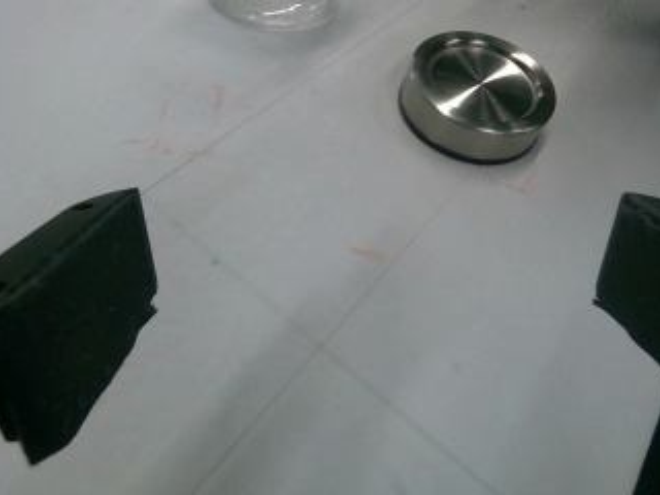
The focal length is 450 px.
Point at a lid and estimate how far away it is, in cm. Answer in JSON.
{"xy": [477, 95], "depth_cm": 21.2}
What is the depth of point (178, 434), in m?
0.134
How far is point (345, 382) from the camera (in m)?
0.150
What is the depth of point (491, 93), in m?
0.214
